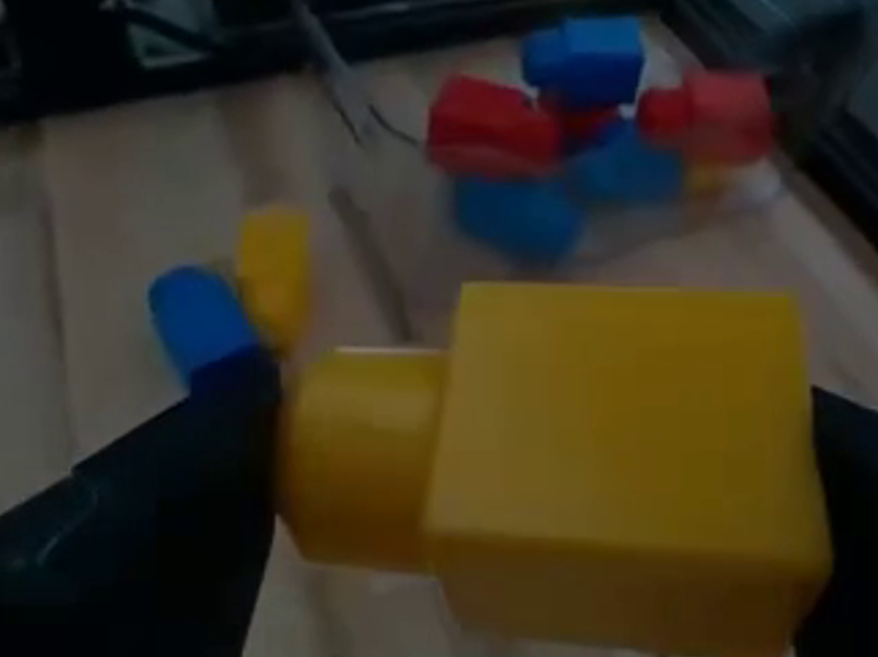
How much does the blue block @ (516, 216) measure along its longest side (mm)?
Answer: About 62 millimetres
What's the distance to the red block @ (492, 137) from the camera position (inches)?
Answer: About 16.1 inches
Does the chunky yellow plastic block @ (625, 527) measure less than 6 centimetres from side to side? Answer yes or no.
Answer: Yes
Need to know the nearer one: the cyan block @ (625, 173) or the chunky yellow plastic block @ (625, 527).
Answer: The chunky yellow plastic block
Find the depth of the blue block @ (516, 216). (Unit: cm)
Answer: About 41.7 centimetres
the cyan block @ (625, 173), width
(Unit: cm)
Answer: About 4.1 centimetres
